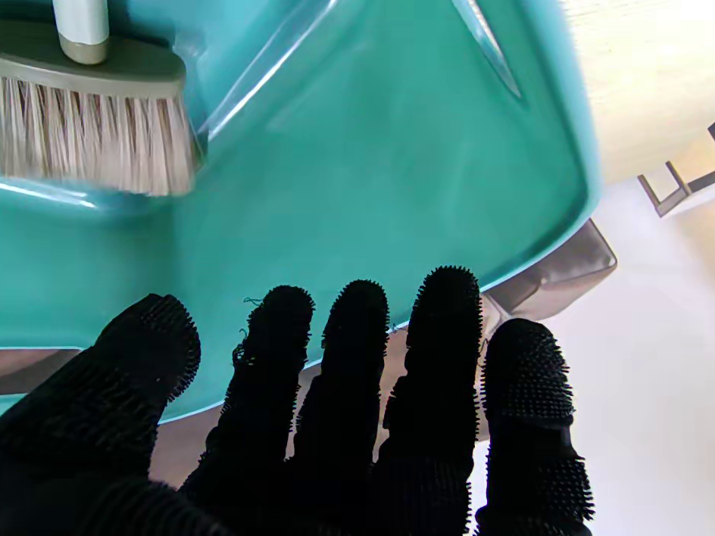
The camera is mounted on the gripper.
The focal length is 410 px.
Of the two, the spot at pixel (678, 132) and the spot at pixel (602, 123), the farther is the spot at pixel (678, 132).
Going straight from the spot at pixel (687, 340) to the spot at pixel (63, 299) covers 52.7 centimeters.
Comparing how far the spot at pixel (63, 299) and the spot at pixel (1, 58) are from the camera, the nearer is the spot at pixel (1, 58).
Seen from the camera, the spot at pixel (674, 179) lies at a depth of 48.6 centimeters.
